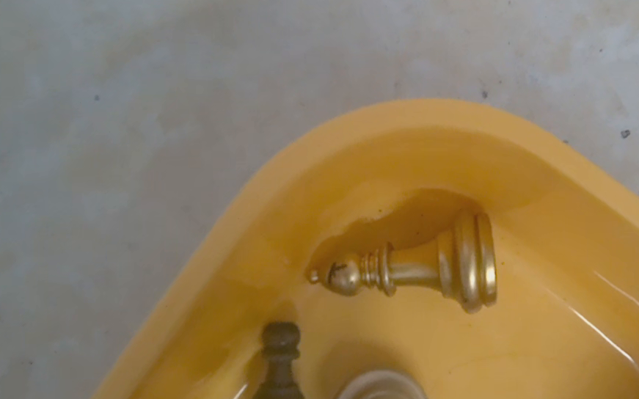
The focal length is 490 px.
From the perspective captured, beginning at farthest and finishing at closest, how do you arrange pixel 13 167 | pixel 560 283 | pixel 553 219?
pixel 13 167
pixel 560 283
pixel 553 219

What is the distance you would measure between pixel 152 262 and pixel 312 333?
5.4 cm

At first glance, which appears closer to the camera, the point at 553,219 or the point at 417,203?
the point at 553,219

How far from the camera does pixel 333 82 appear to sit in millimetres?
167

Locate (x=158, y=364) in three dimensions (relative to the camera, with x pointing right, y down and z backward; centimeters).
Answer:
(-3.0, 3.0, -10.2)

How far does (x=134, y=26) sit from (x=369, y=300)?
0.368ft

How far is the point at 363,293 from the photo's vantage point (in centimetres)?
15.8

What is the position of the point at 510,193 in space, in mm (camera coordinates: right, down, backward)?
(50, -1, -121)

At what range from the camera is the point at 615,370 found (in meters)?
0.148

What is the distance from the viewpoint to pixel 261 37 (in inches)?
6.69

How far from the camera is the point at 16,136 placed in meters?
0.174

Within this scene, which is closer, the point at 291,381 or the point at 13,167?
the point at 291,381

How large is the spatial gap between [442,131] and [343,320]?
7.9 cm

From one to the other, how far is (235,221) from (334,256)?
0.187 ft

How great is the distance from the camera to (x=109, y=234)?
16.9 cm

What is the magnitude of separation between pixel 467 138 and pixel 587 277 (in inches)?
2.65

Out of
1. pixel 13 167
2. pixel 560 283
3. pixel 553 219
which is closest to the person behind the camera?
pixel 553 219

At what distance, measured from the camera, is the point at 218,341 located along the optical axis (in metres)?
0.136

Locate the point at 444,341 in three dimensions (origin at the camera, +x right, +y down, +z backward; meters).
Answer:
(0.041, 0.043, -0.154)

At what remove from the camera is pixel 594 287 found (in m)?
0.135

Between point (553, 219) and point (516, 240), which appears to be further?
point (516, 240)

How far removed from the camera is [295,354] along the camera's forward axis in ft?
0.496

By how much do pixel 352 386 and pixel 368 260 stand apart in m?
0.037
